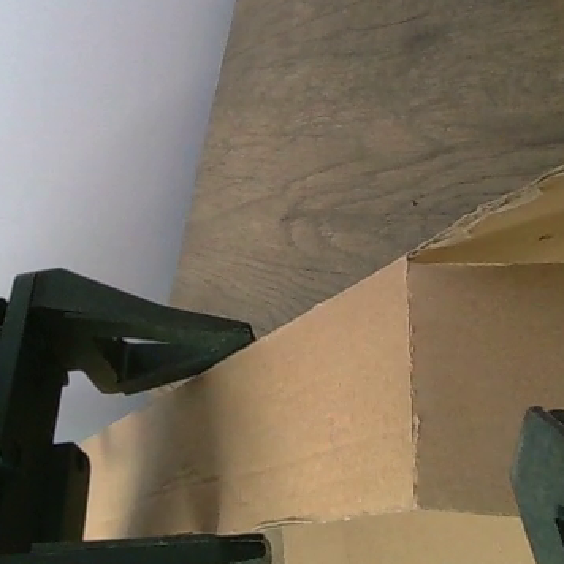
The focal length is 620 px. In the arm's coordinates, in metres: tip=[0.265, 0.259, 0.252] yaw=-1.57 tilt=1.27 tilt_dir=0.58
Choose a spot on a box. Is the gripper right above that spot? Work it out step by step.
Box: pixel (358, 433)
Where the gripper would land: (487, 469)
Gap right in the picture ≈ -0.027 m
Gap up in the picture ≈ 0.010 m
Picture right, in the arm's axes = (cos(yaw), sin(yaw)) = (cos(-1.57), sin(-1.57)) = (0.001, -1.000)
Picture up, in the arm's axes = (-sin(yaw), cos(yaw)) = (1.000, 0.001)
Move = gap right × picture right + gap up × picture up = -0.027 × (0.001, -1.000) + 0.010 × (1.000, 0.001) = (0.010, 0.027) m
Goal = tip + move = (0.265, 0.259) + (0.010, 0.027) = (0.275, 0.286) m
Distance to move = √(0.010² + 0.027²) = 0.029 m
Lined up (within 0.02 m)? 0.029 ≥ 0.02, so no
